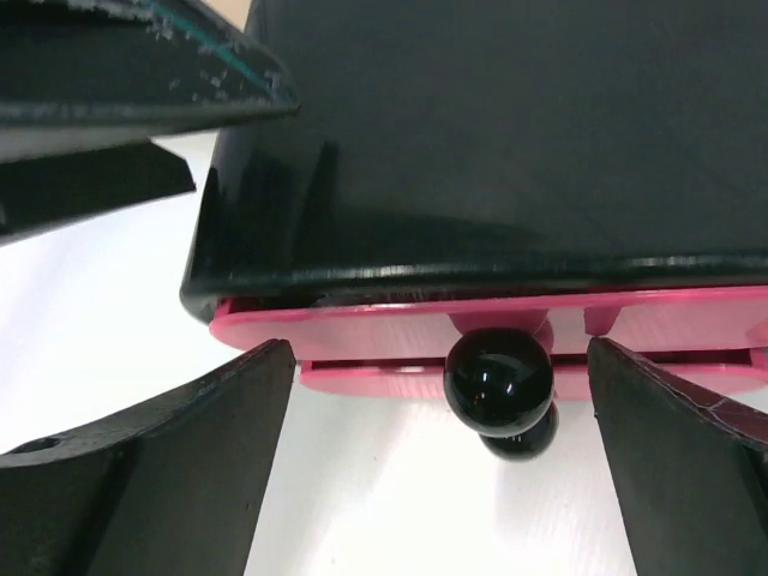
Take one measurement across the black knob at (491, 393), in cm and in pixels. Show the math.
Actual size ~ 2.8 cm
Edge pixels: (446, 397), (552, 389)
Size in the image = sqrt((552 - 446)**2 + (397 - 389)**2) = 106 px
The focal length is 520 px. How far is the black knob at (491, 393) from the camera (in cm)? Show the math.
Depth = focal length * actual size / size in the image = 520 * 2.8 / 106 = 13.7 cm
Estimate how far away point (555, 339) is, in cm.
14.6
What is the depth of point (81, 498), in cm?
6.3
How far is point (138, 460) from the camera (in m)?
0.075
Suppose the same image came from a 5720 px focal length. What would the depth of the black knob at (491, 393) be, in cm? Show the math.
Depth = focal length * actual size / size in the image = 5720 * 2.8 / 106 = 151.1 cm
